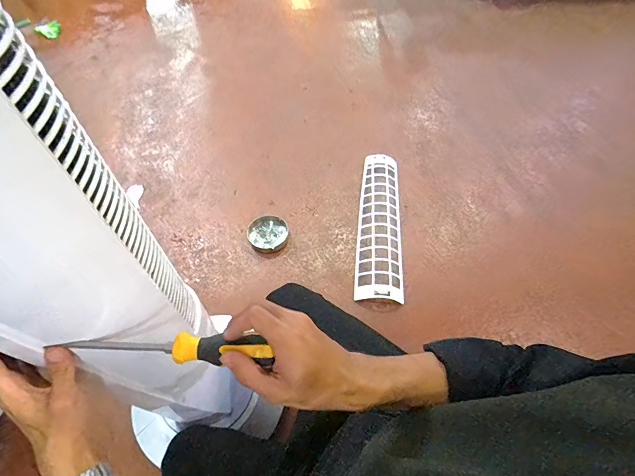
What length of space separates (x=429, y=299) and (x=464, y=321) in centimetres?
10.3

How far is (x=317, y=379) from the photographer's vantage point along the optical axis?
30.9 cm

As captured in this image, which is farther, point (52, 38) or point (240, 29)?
point (240, 29)

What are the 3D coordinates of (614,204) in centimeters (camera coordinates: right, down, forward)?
(96.8, -10.8, 116.5)

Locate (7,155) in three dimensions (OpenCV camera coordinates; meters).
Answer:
(-0.188, -0.050, 0.217)

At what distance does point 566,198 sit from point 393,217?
0.612 meters

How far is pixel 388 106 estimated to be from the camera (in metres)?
1.438

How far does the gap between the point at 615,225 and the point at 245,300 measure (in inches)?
46.63

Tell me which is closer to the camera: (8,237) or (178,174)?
(8,237)

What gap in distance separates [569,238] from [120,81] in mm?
1833

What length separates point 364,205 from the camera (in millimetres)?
1138

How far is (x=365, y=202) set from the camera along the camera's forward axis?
114.2 centimetres

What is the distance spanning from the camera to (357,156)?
1279mm

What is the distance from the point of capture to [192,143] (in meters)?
1.316

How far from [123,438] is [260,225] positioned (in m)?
0.624

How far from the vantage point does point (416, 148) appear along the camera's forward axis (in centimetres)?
130.2

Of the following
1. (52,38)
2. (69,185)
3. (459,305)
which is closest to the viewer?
(69,185)

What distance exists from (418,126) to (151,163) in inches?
39.09

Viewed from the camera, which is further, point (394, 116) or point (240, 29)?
point (240, 29)

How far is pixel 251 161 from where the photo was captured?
1289mm

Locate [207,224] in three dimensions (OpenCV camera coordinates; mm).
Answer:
(-343, -42, 1117)

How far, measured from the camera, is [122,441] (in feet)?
2.694

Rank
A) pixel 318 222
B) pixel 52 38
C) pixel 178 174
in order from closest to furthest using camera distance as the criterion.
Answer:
pixel 318 222, pixel 178 174, pixel 52 38
